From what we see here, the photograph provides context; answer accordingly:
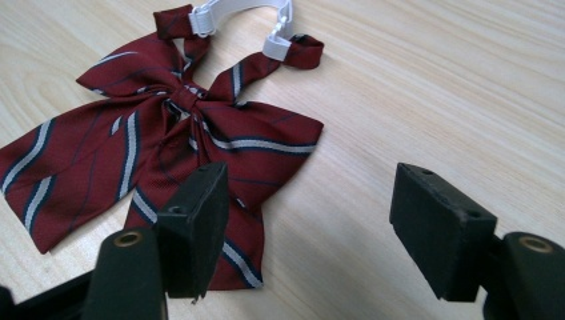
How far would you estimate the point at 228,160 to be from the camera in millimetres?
132

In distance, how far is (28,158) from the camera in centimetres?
14.0

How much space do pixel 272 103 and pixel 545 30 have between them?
162 millimetres

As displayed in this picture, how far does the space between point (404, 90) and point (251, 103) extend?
0.082 metres

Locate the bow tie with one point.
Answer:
(165, 140)

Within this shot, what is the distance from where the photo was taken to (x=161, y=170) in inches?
5.51

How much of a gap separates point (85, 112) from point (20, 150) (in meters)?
0.035

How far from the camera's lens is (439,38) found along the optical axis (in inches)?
6.57

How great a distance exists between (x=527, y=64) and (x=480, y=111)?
0.043m

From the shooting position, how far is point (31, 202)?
0.429 ft

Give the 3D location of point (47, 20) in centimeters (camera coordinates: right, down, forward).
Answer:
(-15.7, -9.3, 19.3)

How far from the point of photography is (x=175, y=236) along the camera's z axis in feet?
0.211

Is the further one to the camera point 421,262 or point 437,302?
point 437,302

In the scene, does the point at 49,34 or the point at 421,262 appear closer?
the point at 421,262

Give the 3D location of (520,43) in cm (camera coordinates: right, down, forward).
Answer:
(13.4, -6.5, 16.1)

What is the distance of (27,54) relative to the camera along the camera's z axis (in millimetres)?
181

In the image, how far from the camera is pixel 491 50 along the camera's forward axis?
0.161m

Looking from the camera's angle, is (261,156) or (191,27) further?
(191,27)
